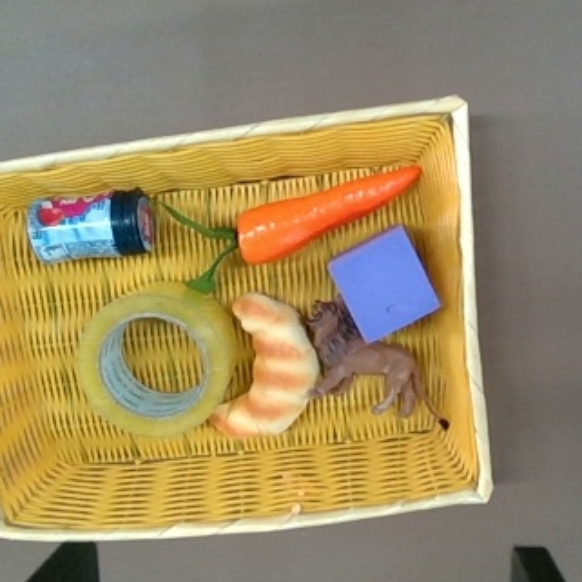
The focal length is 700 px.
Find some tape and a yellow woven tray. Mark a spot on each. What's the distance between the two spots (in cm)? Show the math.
Tape: pixel (149, 412), depth ≈ 53.3 cm
Yellow woven tray: pixel (66, 475), depth ≈ 58.1 cm
Difference in the image plane ≈ 10.4 cm
Depth difference = 58.1 - 53.3 = 4.8 cm
Total distance = √(difference in the image plane² + depth difference²) = √(10.4² + 4.8²) = 11.5 cm
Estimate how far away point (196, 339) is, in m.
0.513
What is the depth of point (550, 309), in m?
0.554
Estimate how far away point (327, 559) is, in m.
0.604
